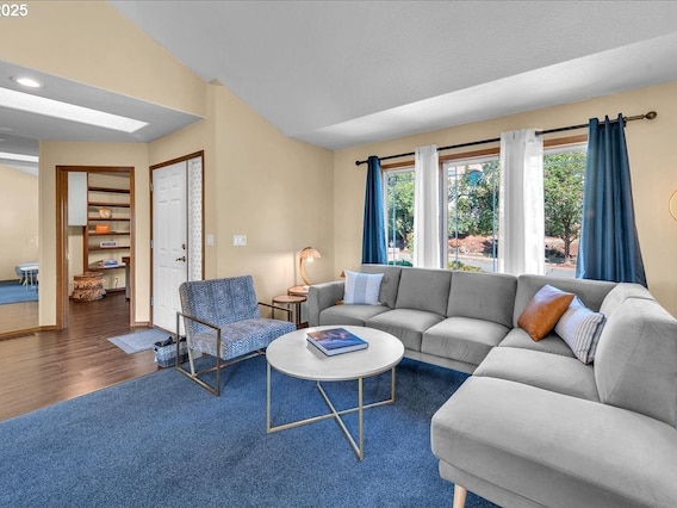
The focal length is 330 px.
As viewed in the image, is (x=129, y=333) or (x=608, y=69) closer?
(x=608, y=69)

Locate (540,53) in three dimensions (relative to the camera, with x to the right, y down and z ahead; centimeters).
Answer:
(142, -140, 220)

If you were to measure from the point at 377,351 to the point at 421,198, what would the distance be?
7.37 feet

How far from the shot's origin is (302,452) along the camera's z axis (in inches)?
73.4

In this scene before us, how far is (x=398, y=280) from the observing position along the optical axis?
3.65m

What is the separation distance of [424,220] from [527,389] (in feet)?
8.08

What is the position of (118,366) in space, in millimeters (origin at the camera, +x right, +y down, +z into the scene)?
(-2057, 1059, 3173)

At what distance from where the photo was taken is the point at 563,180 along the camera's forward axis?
309 centimetres

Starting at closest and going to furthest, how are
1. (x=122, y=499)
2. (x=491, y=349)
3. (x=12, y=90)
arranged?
(x=122, y=499) → (x=491, y=349) → (x=12, y=90)

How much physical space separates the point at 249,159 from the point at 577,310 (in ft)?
11.2

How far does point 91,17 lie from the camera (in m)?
2.89

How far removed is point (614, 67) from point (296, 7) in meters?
2.36

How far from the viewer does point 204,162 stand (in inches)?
140

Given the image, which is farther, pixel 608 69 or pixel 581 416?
pixel 608 69

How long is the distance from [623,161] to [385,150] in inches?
97.1

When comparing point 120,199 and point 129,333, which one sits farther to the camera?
point 120,199

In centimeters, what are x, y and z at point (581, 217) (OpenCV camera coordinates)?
(233, -35, 300)

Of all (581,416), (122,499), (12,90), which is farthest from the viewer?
(12,90)

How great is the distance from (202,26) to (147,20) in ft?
2.07

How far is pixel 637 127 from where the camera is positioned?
2.60 m

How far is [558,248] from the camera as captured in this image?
3.14m

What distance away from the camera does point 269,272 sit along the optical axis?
3.99m

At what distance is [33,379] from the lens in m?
2.92
